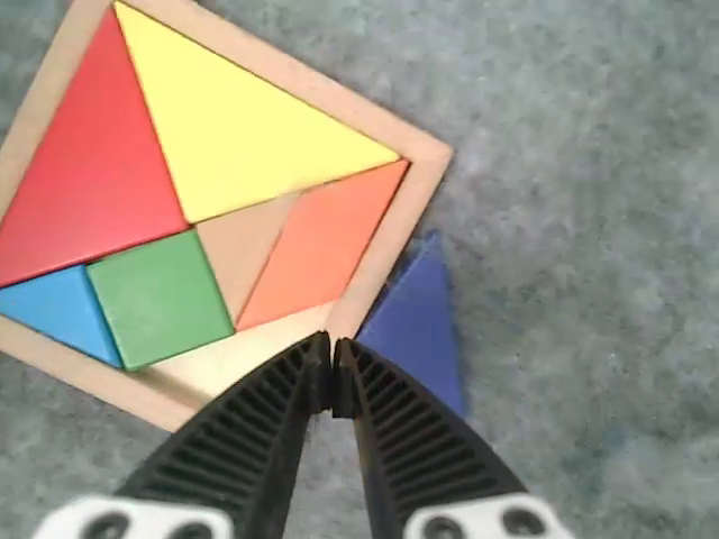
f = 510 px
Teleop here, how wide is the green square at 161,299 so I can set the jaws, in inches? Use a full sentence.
The real width of the green square at 161,299 is roughly 1.4 inches.

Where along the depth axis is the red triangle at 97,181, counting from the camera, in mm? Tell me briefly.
The depth of the red triangle at 97,181 is 154 millimetres.

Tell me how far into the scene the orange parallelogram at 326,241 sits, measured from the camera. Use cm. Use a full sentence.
The orange parallelogram at 326,241 lies at roughly 15.9 centimetres from the camera.

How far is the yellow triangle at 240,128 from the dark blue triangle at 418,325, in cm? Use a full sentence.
A straight line from the yellow triangle at 240,128 to the dark blue triangle at 418,325 would be 8.3 centimetres long.

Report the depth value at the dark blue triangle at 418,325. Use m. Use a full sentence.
From the viewpoint of this photo, the dark blue triangle at 418,325 is 0.163 metres away.

